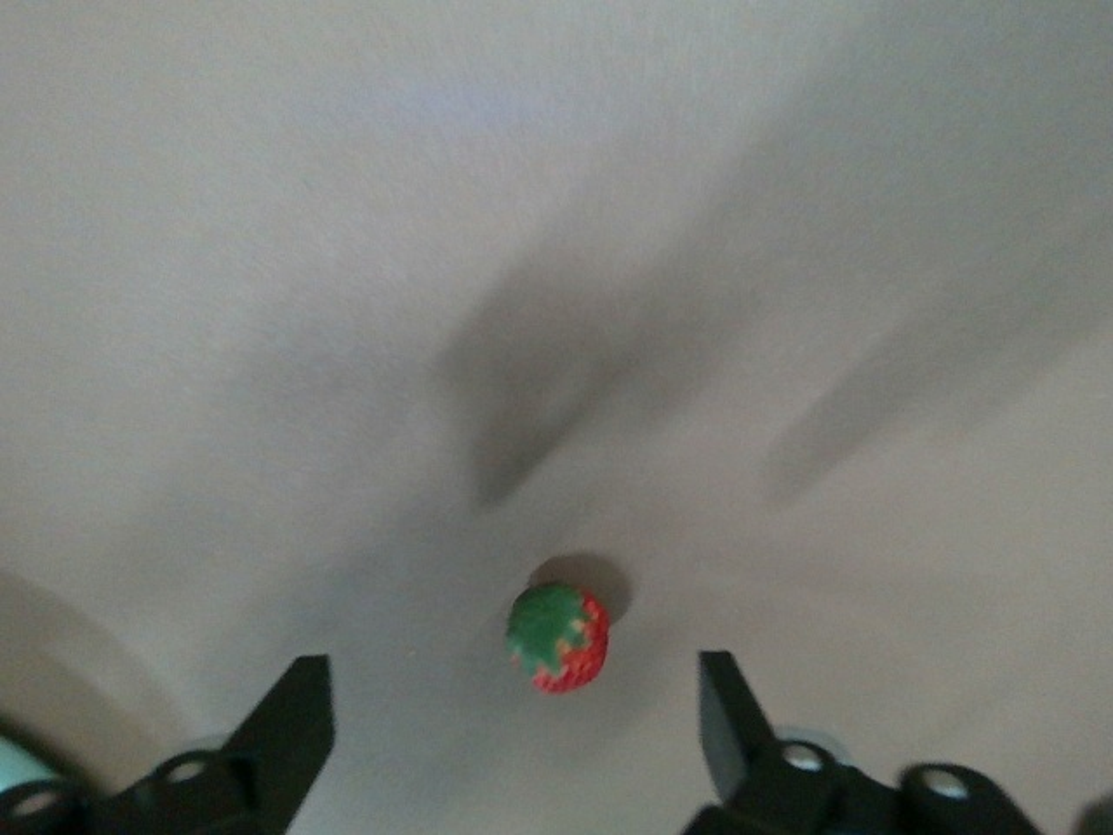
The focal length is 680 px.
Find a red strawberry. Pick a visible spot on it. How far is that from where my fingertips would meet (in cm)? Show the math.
Where the fingertips would meet: pixel (516, 665), depth ≈ 16.4 cm
Red strawberry: pixel (559, 625), depth ≈ 19.7 cm
Ahead = object depth - fingertip depth = 19.7 - 16.4 = 3.3 cm
Right of the fingertips ≈ 1.0 cm
Down from the fingertips ≈ 0.0 cm
Total distance = √(ahead² + right² + down²) = √(3.3² + 1.0² + 0.0²) = 3.4 cm
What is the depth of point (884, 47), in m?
0.148
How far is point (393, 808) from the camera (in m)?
0.250
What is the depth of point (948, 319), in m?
0.172
